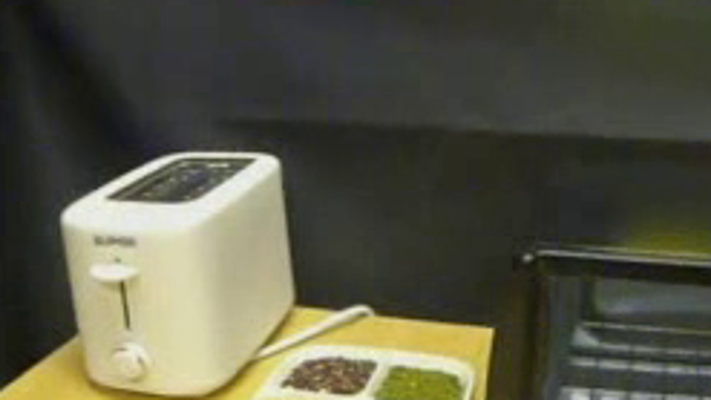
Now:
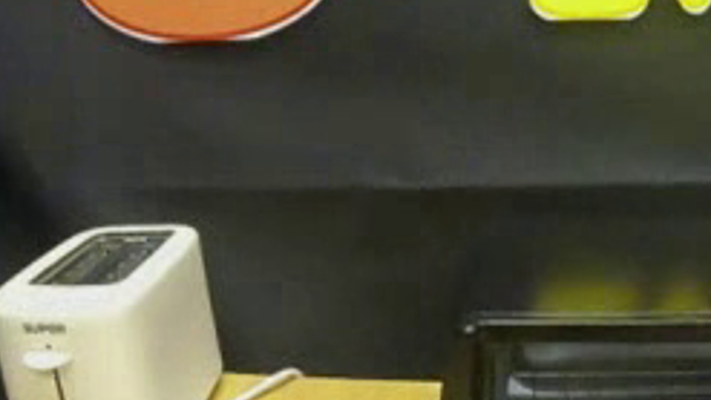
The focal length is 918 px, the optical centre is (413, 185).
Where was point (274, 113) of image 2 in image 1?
[366, 50]
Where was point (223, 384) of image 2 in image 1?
[291, 316]
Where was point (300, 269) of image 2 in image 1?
[379, 204]
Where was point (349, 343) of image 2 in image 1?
[421, 281]
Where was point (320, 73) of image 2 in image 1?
[414, 13]
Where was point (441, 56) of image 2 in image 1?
[535, 2]
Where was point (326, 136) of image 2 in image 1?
[417, 77]
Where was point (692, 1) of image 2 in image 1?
out of view
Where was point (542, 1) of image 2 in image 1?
out of view
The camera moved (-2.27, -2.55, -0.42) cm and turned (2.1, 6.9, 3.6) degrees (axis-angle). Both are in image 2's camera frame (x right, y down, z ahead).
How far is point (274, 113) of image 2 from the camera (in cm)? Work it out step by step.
Match in image 1: (366, 50)
Lens distortion: too large to triangulate
Depth by eye: about 78.5 cm
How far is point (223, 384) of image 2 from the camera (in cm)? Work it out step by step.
Match in image 1: (291, 316)
Lens distortion: too large to triangulate
Depth by eye: about 75.2 cm
